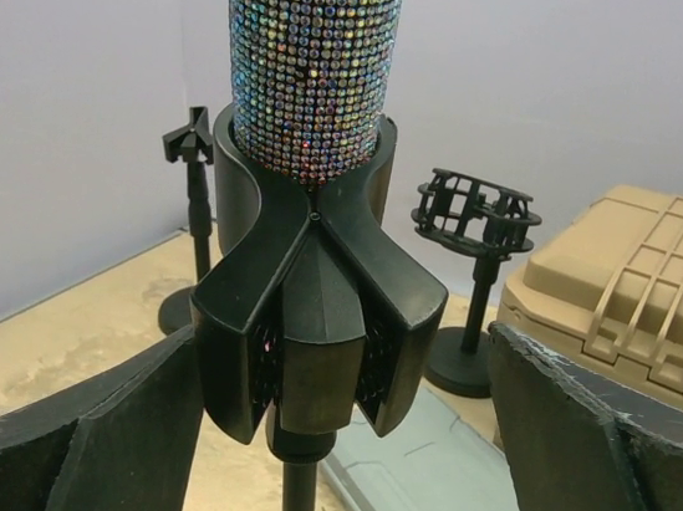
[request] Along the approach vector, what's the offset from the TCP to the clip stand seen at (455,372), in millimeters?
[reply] Approximately 224 mm
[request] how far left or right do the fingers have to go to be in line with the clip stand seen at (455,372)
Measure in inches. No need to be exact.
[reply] 4 in right
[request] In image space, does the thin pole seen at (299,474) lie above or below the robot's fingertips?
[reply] Below
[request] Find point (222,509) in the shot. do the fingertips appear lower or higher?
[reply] Higher
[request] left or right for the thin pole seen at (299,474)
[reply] Left
